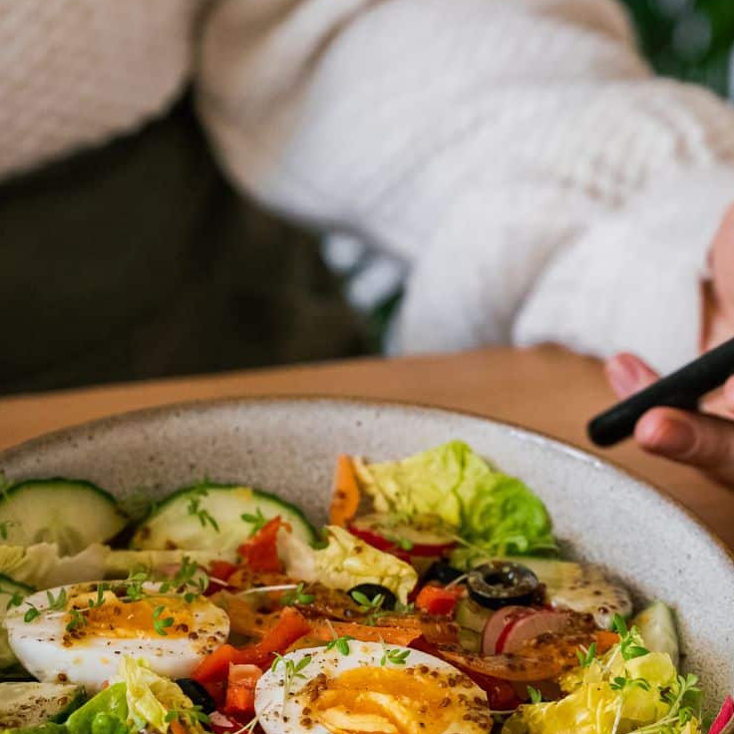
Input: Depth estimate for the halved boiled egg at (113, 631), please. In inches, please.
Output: About 18.1 inches.
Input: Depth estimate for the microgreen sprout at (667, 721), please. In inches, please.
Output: About 17.1 inches.
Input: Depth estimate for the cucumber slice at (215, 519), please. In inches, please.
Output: About 20.1 inches.
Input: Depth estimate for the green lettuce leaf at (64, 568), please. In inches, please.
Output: About 19.2 inches.
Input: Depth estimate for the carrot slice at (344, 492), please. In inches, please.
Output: About 20.6 inches.
